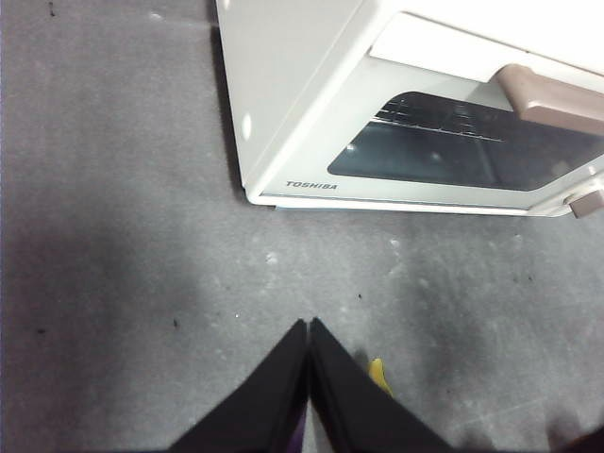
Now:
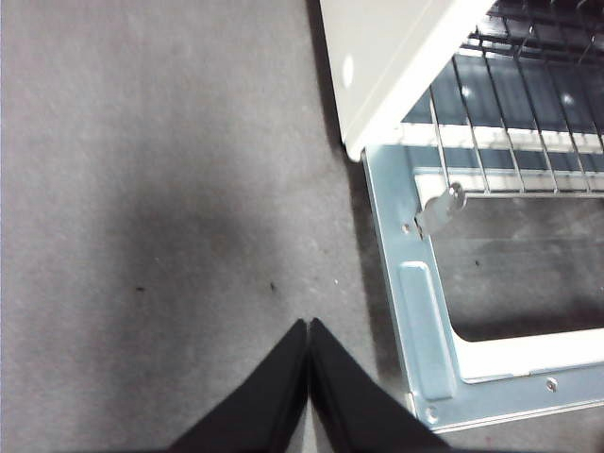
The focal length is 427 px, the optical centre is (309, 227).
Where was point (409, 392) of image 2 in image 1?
hidden
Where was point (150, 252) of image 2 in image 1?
[52, 294]
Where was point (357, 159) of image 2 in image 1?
[256, 201]
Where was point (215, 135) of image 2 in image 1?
[121, 180]
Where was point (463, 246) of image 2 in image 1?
[349, 282]
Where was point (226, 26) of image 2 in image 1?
[134, 76]
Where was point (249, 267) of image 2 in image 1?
[153, 306]
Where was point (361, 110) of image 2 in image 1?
[259, 166]
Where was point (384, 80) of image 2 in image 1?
[276, 145]
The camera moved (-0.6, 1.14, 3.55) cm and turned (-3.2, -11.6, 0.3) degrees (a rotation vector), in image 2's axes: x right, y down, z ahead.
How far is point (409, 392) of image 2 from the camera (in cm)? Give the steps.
Same point in image 1: hidden, so can't triangulate
Estimated depth ≈ 21.6 cm
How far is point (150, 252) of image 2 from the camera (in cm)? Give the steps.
Same point in image 1: (52, 294)
Lens distortion: small
With the camera's turn undone = (52, 294) rotated by (3.2, 11.6, -0.3) degrees = (160, 266)
Shift in y = 266 − 252 = 14 px
Pixels from centre = 266 − 227 = 39 px
Depth = (focal length × move down − pixels from centre × move ahead) ÷ shift = (427 × 1.14 − 39 × 3.55) ÷ 14 = (486.78 − 138.45) ÷ 14 = 348.33 ÷ 14 = 24.9 cm
